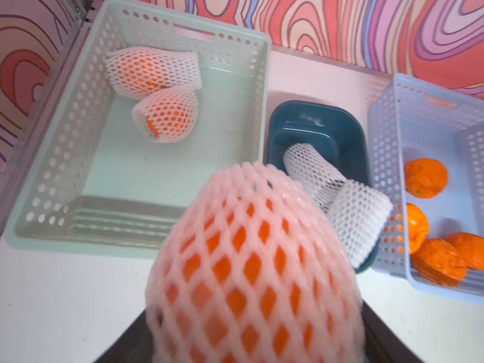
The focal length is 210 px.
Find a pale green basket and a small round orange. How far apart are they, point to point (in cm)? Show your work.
Pale green basket: pixel (112, 187), depth ≈ 31.1 cm
Small round orange: pixel (418, 227), depth ≈ 33.0 cm
Offset in the image plane ≈ 47.4 cm
Depth offset = 33.0 − 31.1 = 1.9 cm
Distance = √(offset in the image plane² + depth offset²) = √(47.4² + 1.9²) = 47.4 cm
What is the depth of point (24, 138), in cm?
34.7
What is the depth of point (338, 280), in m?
0.064
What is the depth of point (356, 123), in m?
0.354
